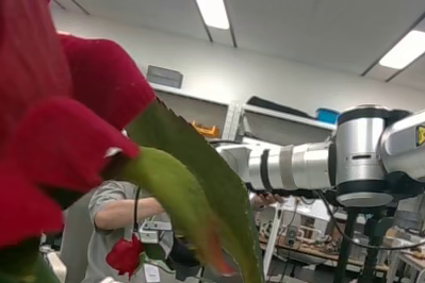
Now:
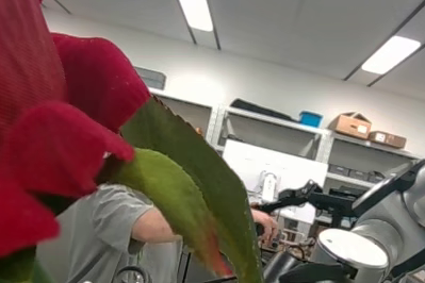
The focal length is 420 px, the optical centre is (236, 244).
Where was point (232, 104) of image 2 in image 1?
[249, 102]
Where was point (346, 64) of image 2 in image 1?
[363, 60]
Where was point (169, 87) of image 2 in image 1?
[186, 86]
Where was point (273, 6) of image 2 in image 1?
[289, 3]
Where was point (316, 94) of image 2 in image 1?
[333, 90]
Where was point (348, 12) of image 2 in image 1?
[365, 7]
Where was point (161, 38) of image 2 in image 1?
[178, 37]
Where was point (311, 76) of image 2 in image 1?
[328, 72]
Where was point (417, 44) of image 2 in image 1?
out of view
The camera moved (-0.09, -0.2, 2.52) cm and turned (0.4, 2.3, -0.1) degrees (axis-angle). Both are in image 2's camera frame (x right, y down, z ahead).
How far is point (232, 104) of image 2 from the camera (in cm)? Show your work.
In image 1: (249, 102)
Lens distortion: small
Without the rotation = (249, 102) rotated by (-0.4, -2.3, 0.1) degrees = (232, 105)
Parallax in y = 105 − 104 = 1 px, too small to triangulate
Estimated depth ≈ 527.3 cm
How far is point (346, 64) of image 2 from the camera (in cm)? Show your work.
In image 1: (363, 60)
Lens distortion: small
Without the rotation = (363, 60) rotated by (-0.4, -2.3, 0.1) degrees = (345, 66)
Parallax in y = 66 − 64 = 2 px, too small to triangulate
Estimated depth ≈ 509.0 cm
